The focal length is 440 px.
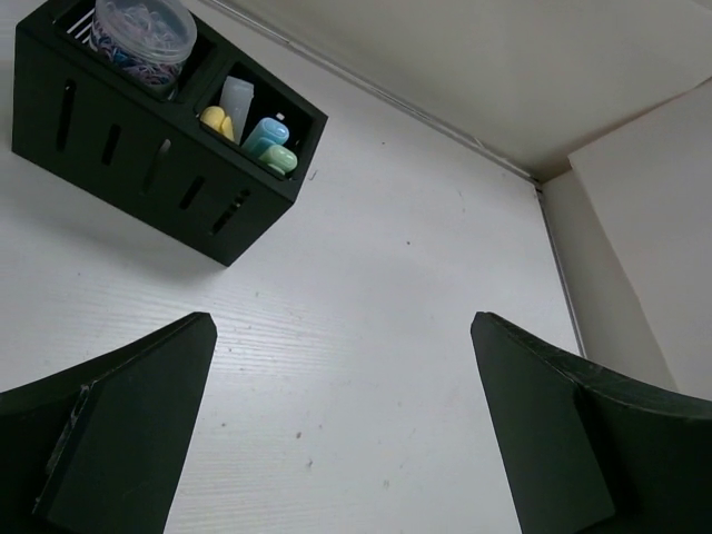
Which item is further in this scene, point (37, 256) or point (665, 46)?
point (665, 46)

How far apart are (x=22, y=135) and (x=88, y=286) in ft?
0.39

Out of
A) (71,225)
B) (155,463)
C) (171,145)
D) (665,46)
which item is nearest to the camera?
(155,463)

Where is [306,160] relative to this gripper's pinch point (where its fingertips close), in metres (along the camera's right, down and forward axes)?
(-0.036, -0.105, 0.193)

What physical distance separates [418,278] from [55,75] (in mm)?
426

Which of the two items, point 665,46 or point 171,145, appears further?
point 665,46

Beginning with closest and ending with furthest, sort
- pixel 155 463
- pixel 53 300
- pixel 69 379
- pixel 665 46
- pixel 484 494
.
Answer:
pixel 69 379 → pixel 155 463 → pixel 53 300 → pixel 484 494 → pixel 665 46

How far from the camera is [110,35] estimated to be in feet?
0.88

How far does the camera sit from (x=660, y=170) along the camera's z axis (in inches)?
29.99

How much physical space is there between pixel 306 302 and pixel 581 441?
1.263ft

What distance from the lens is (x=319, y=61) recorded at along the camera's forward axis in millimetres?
621

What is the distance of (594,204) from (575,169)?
0.09 m

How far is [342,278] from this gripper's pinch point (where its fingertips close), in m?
0.34

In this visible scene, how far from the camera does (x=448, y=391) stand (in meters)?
0.53

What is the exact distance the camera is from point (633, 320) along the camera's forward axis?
77.0 cm

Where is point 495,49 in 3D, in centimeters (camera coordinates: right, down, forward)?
(20.7, -34.0, 65.5)

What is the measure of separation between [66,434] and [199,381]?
0.06 m

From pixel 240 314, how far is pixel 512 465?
32.5 cm

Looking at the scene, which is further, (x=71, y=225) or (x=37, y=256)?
(x=71, y=225)

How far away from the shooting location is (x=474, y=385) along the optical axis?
56.4 cm

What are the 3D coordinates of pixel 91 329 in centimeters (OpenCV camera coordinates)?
(-20.1, 4.2, 32.4)

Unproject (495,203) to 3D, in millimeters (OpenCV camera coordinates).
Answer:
(245, -126, 780)

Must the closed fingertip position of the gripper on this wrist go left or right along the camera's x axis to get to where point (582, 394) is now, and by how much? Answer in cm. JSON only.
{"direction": "right", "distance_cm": 4.7}

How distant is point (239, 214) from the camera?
0.34 meters

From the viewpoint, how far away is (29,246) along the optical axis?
0.32 meters

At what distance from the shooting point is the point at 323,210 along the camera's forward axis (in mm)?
514

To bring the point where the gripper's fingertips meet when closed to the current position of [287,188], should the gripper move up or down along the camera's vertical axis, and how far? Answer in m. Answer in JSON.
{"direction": "up", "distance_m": 0.078}
